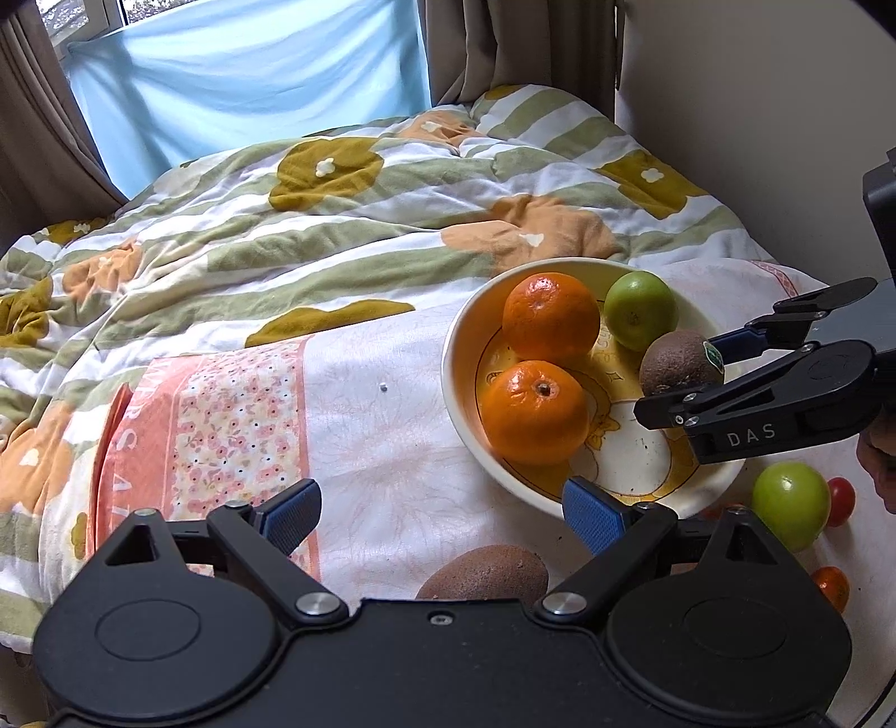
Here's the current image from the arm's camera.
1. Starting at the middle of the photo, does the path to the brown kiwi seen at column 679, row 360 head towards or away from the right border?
towards
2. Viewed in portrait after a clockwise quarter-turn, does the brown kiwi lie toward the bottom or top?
bottom
